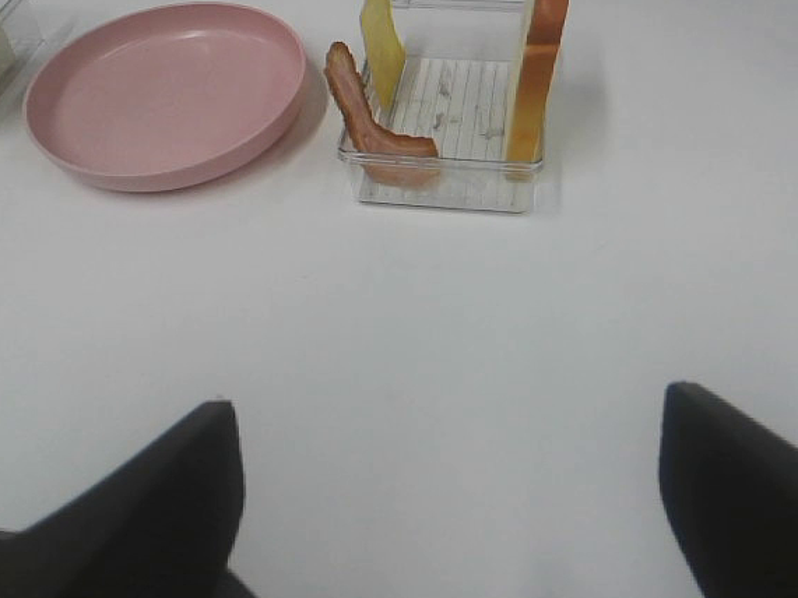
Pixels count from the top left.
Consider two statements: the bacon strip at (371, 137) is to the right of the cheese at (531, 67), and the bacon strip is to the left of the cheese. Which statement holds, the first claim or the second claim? the second claim
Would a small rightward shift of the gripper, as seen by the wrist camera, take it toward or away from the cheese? toward
